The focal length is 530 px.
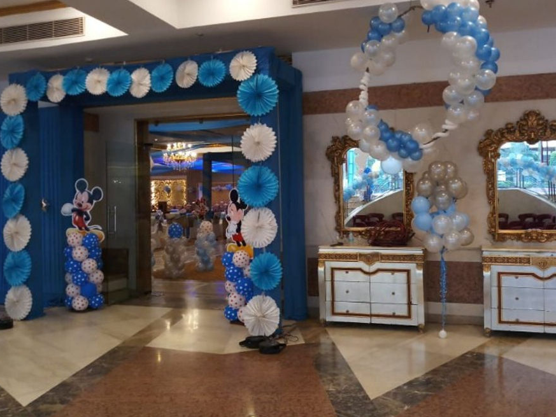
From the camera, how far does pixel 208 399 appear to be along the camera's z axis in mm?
3906

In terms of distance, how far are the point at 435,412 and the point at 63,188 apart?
545 cm

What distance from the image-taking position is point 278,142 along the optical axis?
17.6 ft

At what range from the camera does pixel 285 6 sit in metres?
4.98

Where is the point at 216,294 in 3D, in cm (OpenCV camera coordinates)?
(-89, 124, 772)

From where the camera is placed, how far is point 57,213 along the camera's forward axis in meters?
7.13

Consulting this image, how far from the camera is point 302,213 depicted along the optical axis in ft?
20.0

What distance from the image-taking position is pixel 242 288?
578 centimetres

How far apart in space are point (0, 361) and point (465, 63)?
15.8 ft

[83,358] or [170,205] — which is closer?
[83,358]

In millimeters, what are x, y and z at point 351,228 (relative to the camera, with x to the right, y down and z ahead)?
(849, 235, 6082)

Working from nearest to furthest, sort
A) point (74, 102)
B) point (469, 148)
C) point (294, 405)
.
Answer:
point (294, 405)
point (469, 148)
point (74, 102)

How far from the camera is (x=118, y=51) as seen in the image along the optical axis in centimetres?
624

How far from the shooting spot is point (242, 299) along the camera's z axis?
5.87 metres

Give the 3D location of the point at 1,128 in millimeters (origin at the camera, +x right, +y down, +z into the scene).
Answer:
(-3273, -947, 6387)

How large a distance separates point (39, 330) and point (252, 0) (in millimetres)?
4200

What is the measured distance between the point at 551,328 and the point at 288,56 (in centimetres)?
411

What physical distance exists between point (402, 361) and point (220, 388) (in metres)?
1.60

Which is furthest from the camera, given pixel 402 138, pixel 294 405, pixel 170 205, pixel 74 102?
pixel 170 205

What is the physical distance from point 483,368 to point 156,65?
4357 mm

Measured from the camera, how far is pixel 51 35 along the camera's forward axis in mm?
5850

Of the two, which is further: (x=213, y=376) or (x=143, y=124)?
(x=143, y=124)

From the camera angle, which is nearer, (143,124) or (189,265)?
(143,124)
